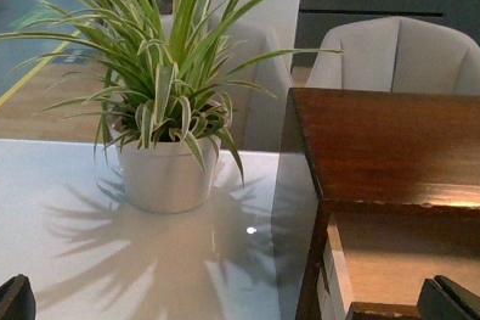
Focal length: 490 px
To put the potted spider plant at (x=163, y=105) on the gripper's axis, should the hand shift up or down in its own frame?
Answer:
Down.
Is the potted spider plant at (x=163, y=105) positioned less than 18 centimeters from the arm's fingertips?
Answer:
No.
